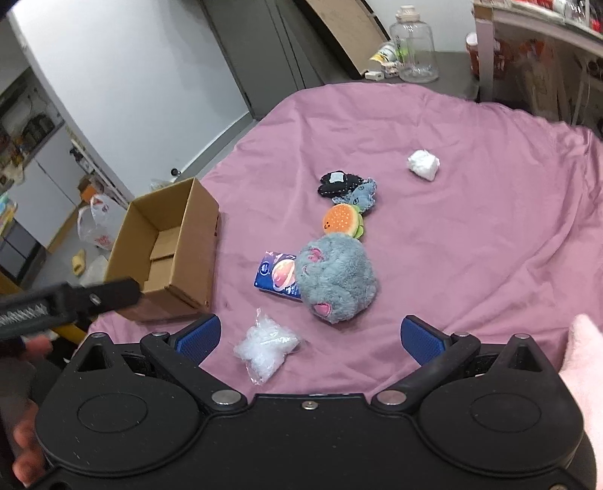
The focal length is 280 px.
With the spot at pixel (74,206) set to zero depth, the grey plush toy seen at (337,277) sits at -151 centimetres.
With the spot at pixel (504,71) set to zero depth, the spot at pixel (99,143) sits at 46 centimetres.
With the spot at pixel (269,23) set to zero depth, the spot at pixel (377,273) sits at -71 centimetres.
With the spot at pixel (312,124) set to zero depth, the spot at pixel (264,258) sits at -18 centimetres.
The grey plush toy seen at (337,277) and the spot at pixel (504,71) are 77 centimetres apart.
